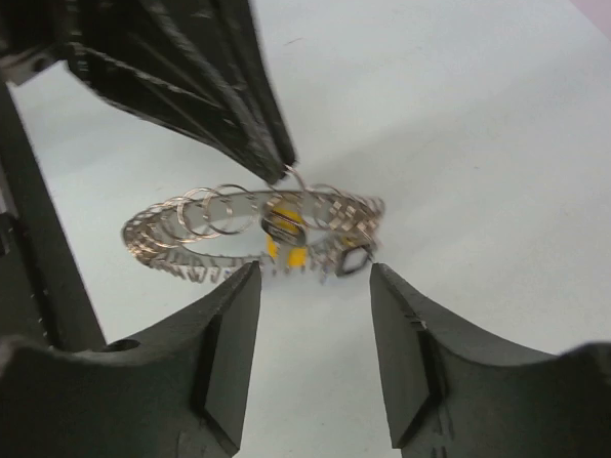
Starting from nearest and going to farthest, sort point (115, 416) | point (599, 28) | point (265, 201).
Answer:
point (115, 416) < point (265, 201) < point (599, 28)

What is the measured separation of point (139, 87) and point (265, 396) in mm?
278

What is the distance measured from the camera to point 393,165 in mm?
438

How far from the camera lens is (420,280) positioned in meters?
0.393

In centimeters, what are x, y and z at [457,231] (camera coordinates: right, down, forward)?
(15.9, 0.2, 41.4)

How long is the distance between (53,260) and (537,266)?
0.478 meters

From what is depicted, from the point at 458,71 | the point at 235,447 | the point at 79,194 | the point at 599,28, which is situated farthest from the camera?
the point at 599,28

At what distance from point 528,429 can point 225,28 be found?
0.130 meters

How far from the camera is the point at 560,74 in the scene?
502 mm

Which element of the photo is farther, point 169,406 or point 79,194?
point 79,194

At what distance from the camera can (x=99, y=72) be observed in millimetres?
149

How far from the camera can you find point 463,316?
381 millimetres

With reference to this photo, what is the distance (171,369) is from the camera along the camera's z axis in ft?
0.207

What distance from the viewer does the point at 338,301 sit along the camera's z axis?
14.97 inches

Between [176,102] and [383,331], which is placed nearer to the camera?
[383,331]

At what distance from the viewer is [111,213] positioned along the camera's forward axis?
40.2 centimetres

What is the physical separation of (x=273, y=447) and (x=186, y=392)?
12.06 inches

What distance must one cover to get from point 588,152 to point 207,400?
0.535 m

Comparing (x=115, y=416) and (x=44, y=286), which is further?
(x=44, y=286)

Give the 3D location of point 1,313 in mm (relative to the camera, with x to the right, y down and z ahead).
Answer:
(-267, 74, 358)

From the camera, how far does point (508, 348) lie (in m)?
0.073

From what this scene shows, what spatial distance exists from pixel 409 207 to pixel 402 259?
59mm

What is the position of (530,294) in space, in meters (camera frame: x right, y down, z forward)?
(0.226, 0.066, 0.392)
